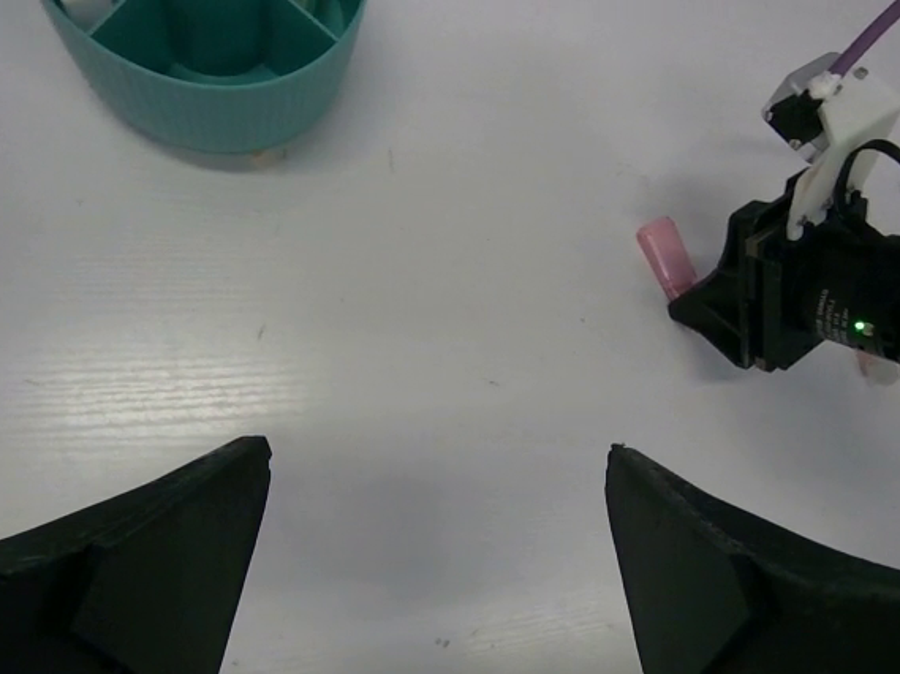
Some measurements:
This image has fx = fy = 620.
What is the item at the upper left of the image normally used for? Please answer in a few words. Storing and sorting small items
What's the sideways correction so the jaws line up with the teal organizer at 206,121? Left by 116 millimeters
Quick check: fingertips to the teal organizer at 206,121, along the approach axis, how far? 202 millimeters
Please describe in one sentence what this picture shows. A white tabletop is seen between two dark gripper jaws, with a teal divided container at the upper left and another robotic gripper at a pink object on the right.
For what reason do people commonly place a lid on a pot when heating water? A lid retains heat, so the water boils sooner.
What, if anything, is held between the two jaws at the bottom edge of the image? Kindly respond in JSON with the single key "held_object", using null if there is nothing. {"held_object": null}
